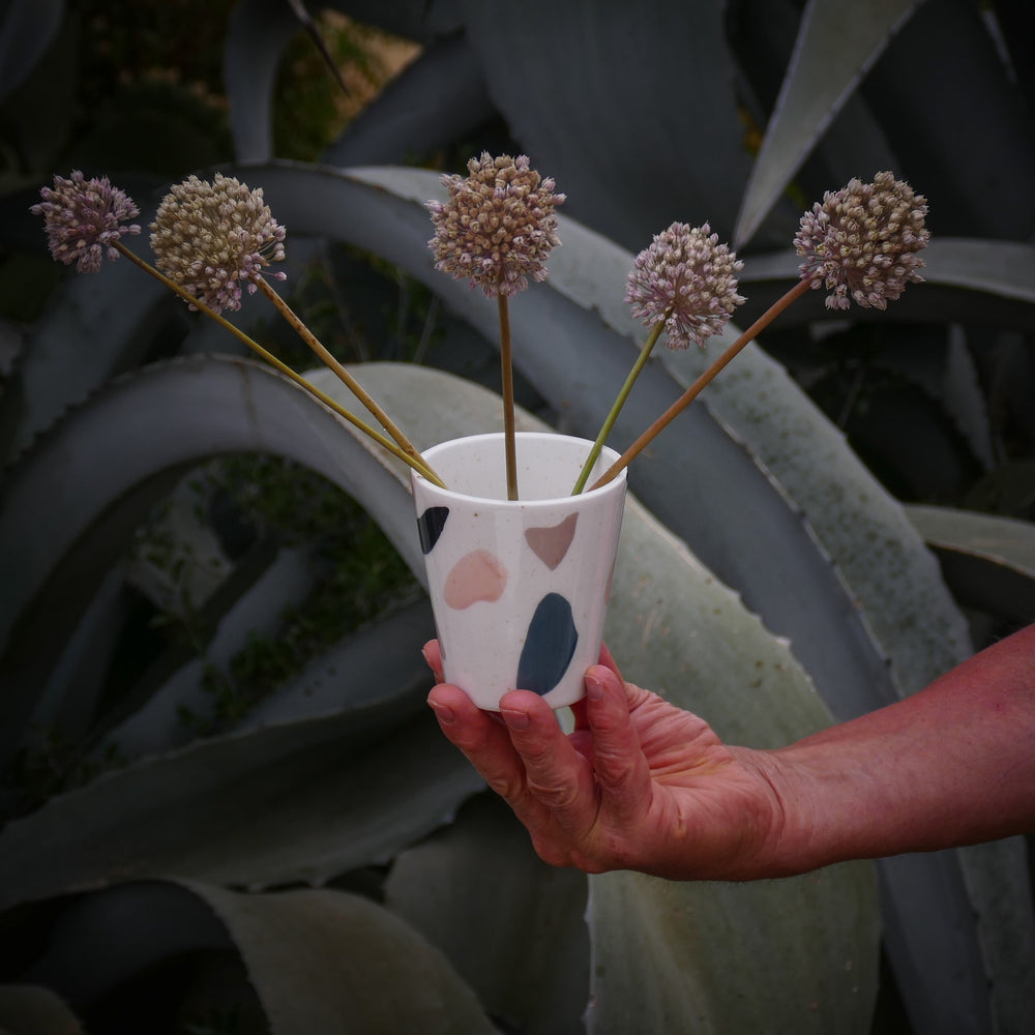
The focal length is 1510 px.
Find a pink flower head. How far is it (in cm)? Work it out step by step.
Location: (496, 225)
Edges: (477, 286), (519, 155)
Apparent size = sqrt((519 - 477)**2 + (286 - 155)**2) = 138 px
Real size ~ 5.2 cm
Distance = focal length * real size / apparent size = 1510 * 5.2 / 138 = 56.9 cm
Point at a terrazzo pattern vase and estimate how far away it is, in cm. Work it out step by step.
Location: (519, 564)
Edges: (519, 434), (523, 688)
Apparent size = sqrt((523 - 519)**2 + (688 - 434)**2) = 254 px
Real size ~ 11.0 cm
Distance = focal length * real size / apparent size = 1510 * 11.0 / 254 = 65.4 cm
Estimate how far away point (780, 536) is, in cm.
94.1
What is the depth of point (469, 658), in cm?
66.5
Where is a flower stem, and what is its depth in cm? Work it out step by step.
Location: (278, 365)
Edges: (117, 244), (443, 486)
Apparent size = sqrt((443 - 117)**2 + (486 - 244)**2) = 406 px
Real size ~ 16.1 cm
Distance = focal length * real size / apparent size = 1510 * 16.1 / 406 = 59.9 cm
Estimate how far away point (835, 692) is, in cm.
94.6
